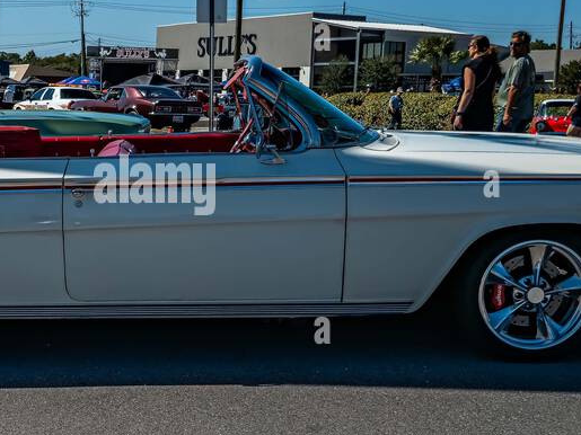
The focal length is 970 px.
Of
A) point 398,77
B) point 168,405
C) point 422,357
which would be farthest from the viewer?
point 398,77

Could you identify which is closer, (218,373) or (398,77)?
(218,373)

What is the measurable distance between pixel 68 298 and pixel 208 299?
2.22ft

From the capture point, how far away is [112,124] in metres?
8.15

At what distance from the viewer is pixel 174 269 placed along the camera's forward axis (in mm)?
4608

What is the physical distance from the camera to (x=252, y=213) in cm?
461

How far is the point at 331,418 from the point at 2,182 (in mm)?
1891

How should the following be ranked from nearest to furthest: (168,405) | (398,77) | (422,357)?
1. (168,405)
2. (422,357)
3. (398,77)

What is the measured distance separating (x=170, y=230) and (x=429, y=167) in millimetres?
1293

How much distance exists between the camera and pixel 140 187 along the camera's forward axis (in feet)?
15.1

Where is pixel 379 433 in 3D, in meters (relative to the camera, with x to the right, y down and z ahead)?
(0.36, 0.88, 4.03)

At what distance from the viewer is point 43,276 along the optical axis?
4.55 metres

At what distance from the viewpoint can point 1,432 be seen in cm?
390

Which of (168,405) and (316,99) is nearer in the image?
(168,405)

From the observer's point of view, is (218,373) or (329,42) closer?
(218,373)

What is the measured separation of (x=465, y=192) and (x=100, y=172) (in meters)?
1.75

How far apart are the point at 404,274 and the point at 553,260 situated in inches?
30.4

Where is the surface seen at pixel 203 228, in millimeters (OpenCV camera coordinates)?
(-414, 51, 4597)

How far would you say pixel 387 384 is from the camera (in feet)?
15.2

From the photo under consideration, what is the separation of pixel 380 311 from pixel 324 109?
3.52ft

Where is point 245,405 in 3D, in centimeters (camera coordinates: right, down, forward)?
(-20, 83, 430)

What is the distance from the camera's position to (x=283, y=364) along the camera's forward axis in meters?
4.89

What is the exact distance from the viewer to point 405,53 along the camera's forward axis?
7493cm
